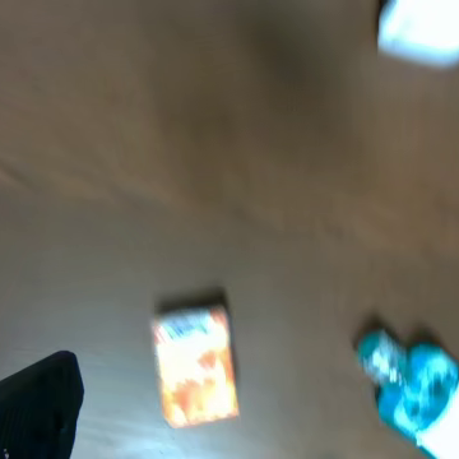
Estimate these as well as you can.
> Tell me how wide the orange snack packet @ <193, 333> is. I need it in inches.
2.0 in.
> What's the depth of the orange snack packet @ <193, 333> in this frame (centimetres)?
29.1 cm.
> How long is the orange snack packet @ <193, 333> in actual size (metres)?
0.079 m.
